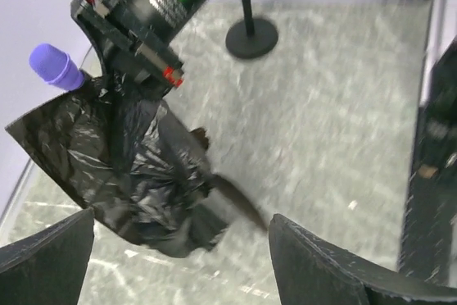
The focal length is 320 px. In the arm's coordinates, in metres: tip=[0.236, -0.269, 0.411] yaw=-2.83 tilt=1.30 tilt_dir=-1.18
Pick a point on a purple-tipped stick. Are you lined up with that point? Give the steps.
Purple-tipped stick: at (52, 64)
Where the gripper would land if lowered straight down: (261, 289)
Gap right in the picture ≈ -0.227 m
Gap up in the picture ≈ 0.260 m
Picture right, in the arm's axes = (cos(yaw), sin(yaw)) = (cos(-2.83), sin(-2.83)) = (-0.952, -0.307)
Picture up, in the arm's axes = (-sin(yaw), cos(yaw)) = (0.307, -0.952)
Move = gap right × picture right + gap up × picture up = -0.227 × (-0.952, -0.307) + 0.260 × (0.307, -0.952) = (0.296, -0.178) m
Target = tip + move = (0.236, -0.269) + (0.296, -0.178) = (0.532, -0.447) m
Distance to move = √(0.296² + (-0.178)²) = 0.345 m
Lined up (within 0.02 m)? 0.345 ≥ 0.02, so no
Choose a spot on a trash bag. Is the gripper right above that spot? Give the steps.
Trash bag: at (108, 139)
Where the gripper would land if lowered straight down: (261, 289)
Gap right in the picture ≈ -0.087 m
Gap up in the picture ≈ 0.092 m
Picture right, in the arm's axes = (cos(yaw), sin(yaw)) = (cos(-2.83), sin(-2.83)) = (-0.952, -0.307)
Picture up, in the arm's axes = (-sin(yaw), cos(yaw)) = (0.307, -0.952)
Move = gap right × picture right + gap up × picture up = -0.087 × (-0.952, -0.307) + 0.092 × (0.307, -0.952) = (0.111, -0.061) m
Target = tip + move = (0.236, -0.269) + (0.111, -0.061) = (0.347, -0.330) m
Distance to move = √(0.111² + (-0.061)²) = 0.127 m
Lined up (within 0.02 m)? 0.127 ≥ 0.02, so no
